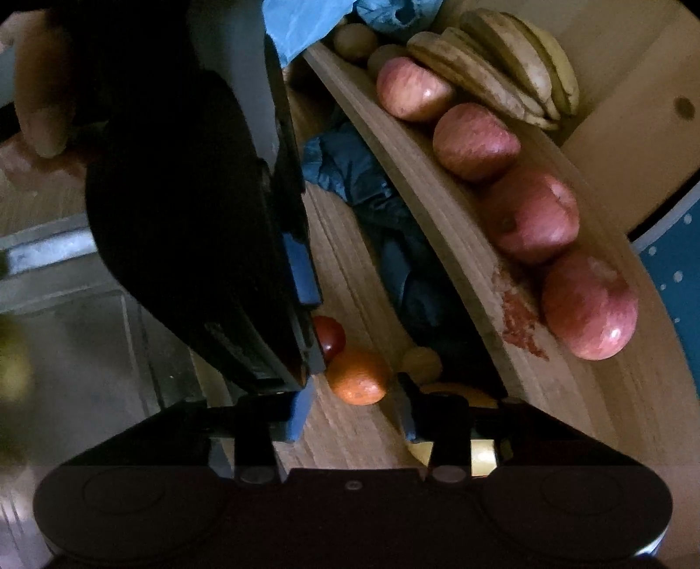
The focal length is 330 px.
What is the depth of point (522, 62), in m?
0.159
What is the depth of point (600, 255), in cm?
17.9
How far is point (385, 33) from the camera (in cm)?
26.9
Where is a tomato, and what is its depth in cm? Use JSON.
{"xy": [330, 334], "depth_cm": 17.4}
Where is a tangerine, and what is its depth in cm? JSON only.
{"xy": [358, 376], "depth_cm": 16.1}
